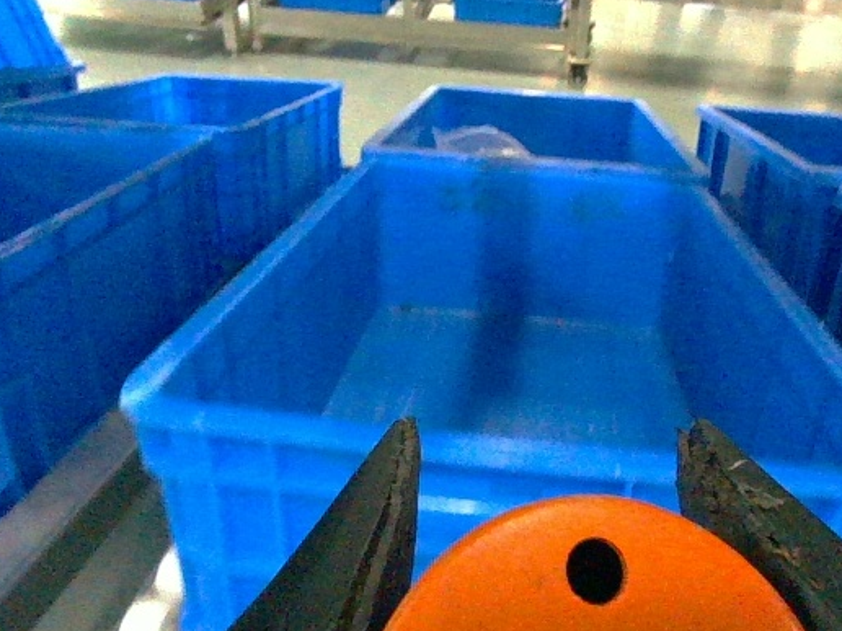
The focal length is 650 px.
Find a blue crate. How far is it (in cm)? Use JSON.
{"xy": [521, 348], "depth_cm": 64.4}
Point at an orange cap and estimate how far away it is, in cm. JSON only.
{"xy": [593, 578], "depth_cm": 6.4}
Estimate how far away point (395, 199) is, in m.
0.648
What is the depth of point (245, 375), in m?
0.355
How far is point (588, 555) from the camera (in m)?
0.065
